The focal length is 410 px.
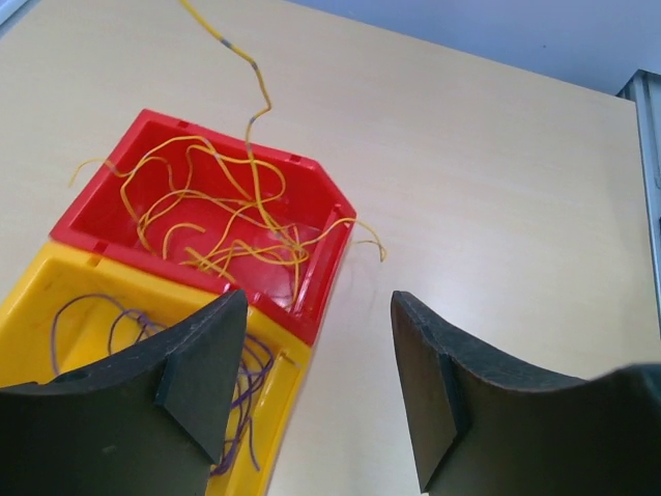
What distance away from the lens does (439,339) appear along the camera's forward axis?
0.309 ft

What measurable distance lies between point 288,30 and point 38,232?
347 millimetres

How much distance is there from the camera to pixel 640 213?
0.418 metres

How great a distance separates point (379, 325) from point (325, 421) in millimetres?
86

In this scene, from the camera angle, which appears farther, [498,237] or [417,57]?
[417,57]

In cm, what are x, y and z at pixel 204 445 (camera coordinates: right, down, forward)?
(-3.1, 4.9, 10.0)

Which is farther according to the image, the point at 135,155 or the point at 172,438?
the point at 135,155

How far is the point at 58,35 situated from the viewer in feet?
1.443

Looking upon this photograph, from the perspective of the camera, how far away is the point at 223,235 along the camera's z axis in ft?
1.142

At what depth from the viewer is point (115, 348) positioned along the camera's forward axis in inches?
11.64

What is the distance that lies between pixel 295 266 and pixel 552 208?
27.0 centimetres

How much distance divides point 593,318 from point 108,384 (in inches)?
15.72

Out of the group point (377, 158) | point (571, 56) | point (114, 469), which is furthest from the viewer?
point (571, 56)

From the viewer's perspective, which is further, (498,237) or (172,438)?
(498,237)

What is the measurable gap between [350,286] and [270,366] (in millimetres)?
108

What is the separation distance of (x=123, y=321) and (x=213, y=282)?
10.7 cm

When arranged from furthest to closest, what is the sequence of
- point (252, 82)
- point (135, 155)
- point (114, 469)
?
1. point (252, 82)
2. point (135, 155)
3. point (114, 469)

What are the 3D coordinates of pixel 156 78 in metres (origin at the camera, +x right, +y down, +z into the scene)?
(-0.183, -0.178, 0.427)

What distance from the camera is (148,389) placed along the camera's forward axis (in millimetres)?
71

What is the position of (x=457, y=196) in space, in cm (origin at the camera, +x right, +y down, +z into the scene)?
(12.6, -5.1, 40.1)

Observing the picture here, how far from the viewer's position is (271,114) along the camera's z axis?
42.2cm

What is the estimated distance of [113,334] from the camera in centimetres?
30.0

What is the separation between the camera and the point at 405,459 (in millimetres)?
288
